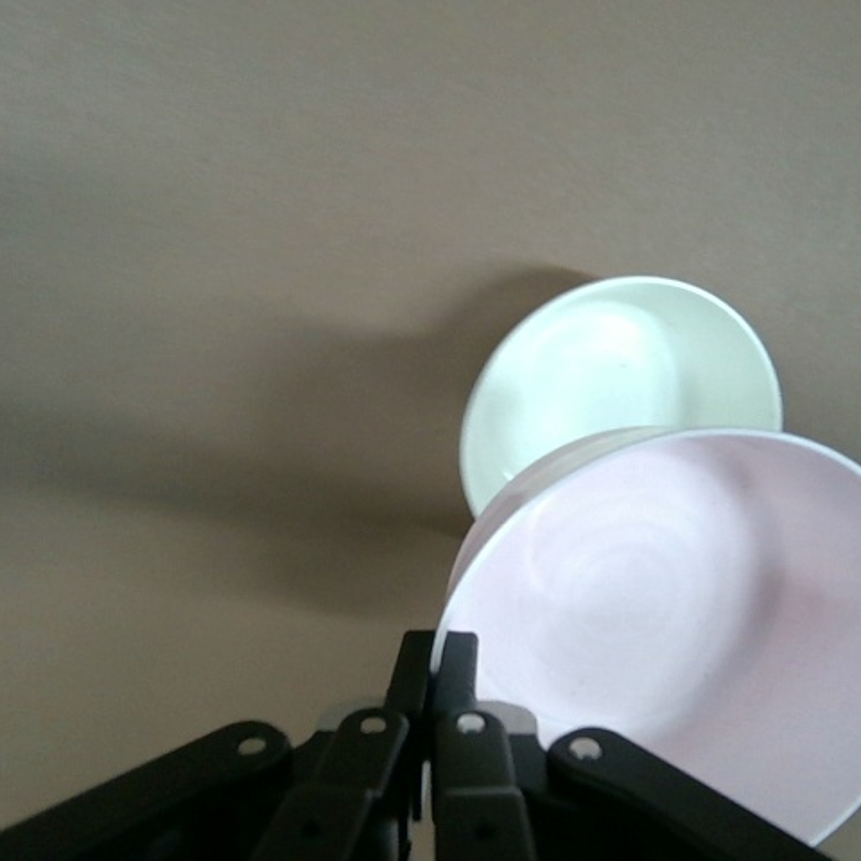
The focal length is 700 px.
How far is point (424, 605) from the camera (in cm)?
29.5
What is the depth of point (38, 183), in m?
0.231
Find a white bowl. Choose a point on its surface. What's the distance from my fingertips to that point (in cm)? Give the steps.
Where the fingertips would meet: pixel (439, 701), depth ≈ 16.4 cm
White bowl: pixel (630, 350), depth ≈ 26.3 cm
Ahead = object depth - fingertip depth = 26.3 - 16.4 = 9.9 cm
Right of the fingertips ≈ 6.6 cm
Down from the fingertips ≈ -9.5 cm
Distance = √(ahead² + right² + down²) = √(9.9² + 6.6² + (-9.5)²) = 15.2 cm
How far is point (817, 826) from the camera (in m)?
0.163
